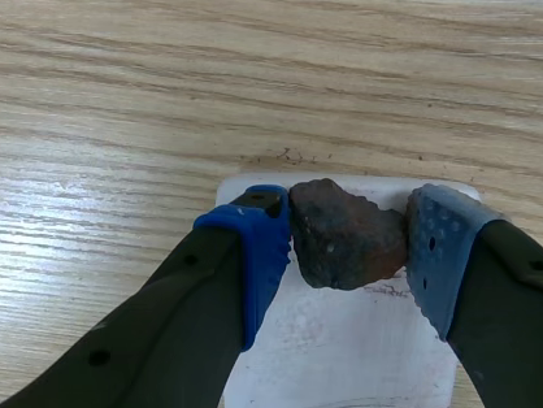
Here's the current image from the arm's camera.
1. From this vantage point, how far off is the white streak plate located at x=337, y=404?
130 mm
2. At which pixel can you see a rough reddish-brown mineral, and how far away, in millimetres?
x=346, y=233, 124 mm
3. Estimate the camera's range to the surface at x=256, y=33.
115 mm
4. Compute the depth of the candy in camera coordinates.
No candy in view, so I can't say.
